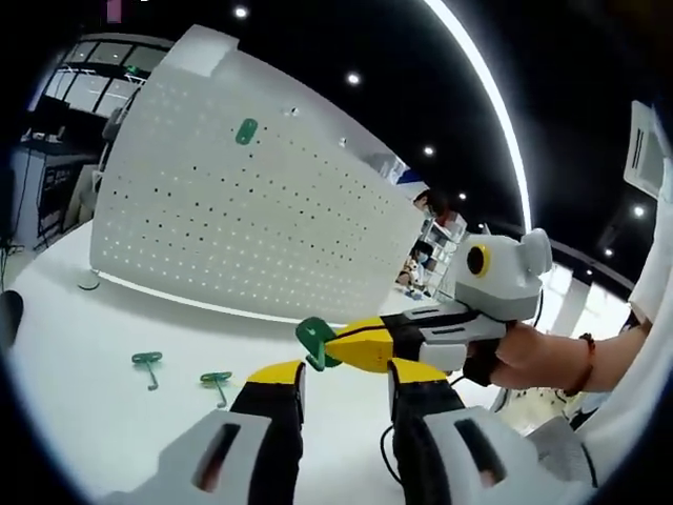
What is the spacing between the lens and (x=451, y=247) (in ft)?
15.368

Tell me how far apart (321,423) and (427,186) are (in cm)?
471.1

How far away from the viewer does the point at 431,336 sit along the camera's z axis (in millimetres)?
135

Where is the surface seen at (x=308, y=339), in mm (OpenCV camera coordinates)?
(-24, 58, 151)

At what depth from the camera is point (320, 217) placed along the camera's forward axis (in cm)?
41.8

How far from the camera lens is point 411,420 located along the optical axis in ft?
0.189

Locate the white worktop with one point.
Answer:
(95,358)

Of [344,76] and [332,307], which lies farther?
[344,76]

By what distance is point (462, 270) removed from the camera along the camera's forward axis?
17.8cm

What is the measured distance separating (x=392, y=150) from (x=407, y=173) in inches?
21.79

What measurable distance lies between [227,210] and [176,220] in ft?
0.296

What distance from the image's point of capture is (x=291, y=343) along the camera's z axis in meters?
0.396

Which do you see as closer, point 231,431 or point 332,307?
point 231,431

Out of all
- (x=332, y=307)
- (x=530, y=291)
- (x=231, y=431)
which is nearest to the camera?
(x=231, y=431)

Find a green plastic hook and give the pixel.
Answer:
(313, 341)

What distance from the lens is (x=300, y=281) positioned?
0.448 m

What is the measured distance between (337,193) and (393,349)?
342 mm

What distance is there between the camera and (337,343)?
0.143 m

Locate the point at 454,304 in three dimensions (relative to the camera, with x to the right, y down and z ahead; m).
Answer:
(0.105, 0.043, 0.185)

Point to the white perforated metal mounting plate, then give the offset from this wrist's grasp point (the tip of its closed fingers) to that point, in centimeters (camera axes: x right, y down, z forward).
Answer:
(242, 210), offset (-16.1, -12.7, 20.9)
